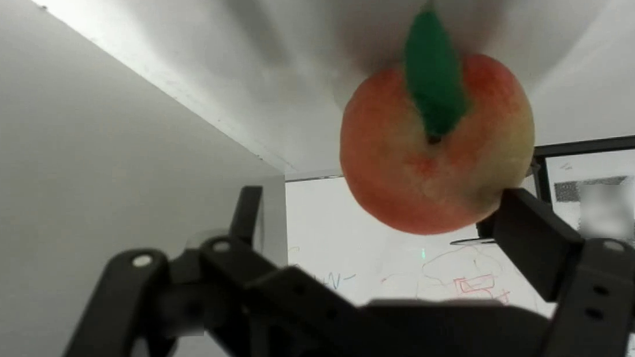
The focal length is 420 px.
How much is the distance from the plushie at x=389, y=166 to point x=202, y=230? Answer in cm.
=> Measured point to point, the plushie at x=389, y=166 and point x=202, y=230 are 11.2 cm apart.
Say how much deeper the plushie at x=389, y=166 sits than point x=561, y=237. Answer in cm.
=> The difference in camera distance, the plushie at x=389, y=166 minus point x=561, y=237, is 2.7 cm.
Is point x=202, y=230 more in the foreground than point x=584, y=315? Write 1 for yes and 0 for no.
=> 0
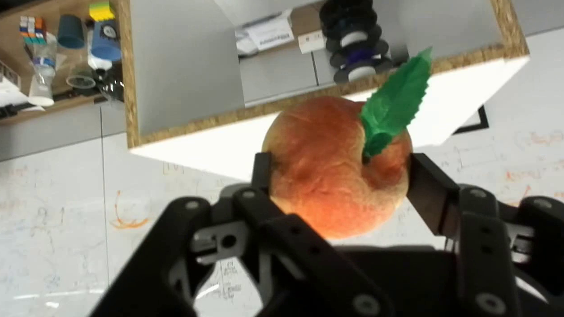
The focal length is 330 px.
How much is the distance from point x=327, y=192 to the green leaf at x=399, y=95? Answer in cm.
=> Measured point to point, point x=327, y=192 and the green leaf at x=399, y=95 are 4.7 cm apart.
Say how much deeper point x=277, y=56 sits than the green leaf at x=399, y=95. Answer in cm.
=> The difference in camera distance, point x=277, y=56 minus the green leaf at x=399, y=95, is 118.6 cm.
Is point x=88, y=179 more in the foreground than point x=327, y=192? Write 1 for yes and 0 for no.
=> 0
